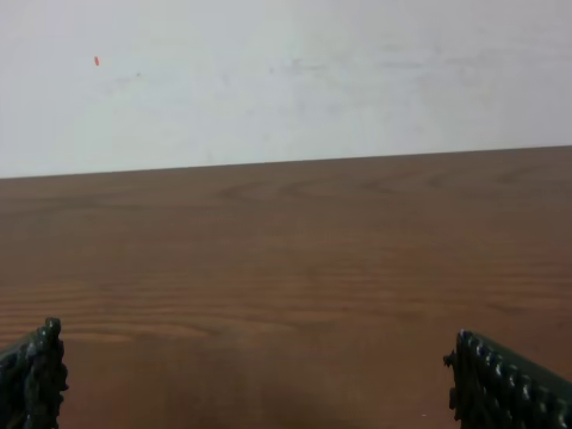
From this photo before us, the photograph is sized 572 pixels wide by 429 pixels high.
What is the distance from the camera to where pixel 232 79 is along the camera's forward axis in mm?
554

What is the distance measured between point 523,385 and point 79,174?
649 mm

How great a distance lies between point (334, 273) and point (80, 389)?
237mm

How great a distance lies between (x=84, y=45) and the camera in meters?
0.509

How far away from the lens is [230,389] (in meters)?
0.275

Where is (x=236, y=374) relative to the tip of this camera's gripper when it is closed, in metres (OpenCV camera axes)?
(-0.031, 0.085, 0.191)

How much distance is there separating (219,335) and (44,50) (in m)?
0.463

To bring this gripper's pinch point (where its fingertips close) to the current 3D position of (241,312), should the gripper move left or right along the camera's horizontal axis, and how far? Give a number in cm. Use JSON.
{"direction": "left", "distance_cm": 3.4}

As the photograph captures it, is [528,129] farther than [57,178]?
Yes

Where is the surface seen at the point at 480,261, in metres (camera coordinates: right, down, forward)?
(0.197, 0.048, 0.402)

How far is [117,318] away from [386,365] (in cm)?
22.8

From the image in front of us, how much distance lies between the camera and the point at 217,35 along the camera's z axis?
523 millimetres

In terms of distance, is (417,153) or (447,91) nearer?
(447,91)

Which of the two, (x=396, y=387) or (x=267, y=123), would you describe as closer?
(x=396, y=387)

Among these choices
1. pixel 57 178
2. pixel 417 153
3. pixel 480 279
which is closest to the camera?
pixel 480 279

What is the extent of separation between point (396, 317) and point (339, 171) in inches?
11.87

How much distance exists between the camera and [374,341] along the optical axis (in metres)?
0.313

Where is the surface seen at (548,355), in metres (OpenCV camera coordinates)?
(0.199, 0.107, 0.301)

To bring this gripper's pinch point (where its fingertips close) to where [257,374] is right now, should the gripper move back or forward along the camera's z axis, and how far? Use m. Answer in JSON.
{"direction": "forward", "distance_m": 0.191}

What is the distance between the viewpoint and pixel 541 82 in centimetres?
61.5

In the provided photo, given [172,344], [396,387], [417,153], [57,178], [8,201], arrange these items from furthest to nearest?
[417,153] > [57,178] > [8,201] > [172,344] > [396,387]

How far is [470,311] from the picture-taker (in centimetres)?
34.1

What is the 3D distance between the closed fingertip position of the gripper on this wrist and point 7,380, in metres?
0.053

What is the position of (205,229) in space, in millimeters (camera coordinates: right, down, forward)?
(-96, 18, 456)

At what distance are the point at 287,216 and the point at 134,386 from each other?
0.871ft

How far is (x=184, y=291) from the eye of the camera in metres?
0.363

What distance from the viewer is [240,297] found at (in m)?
0.357
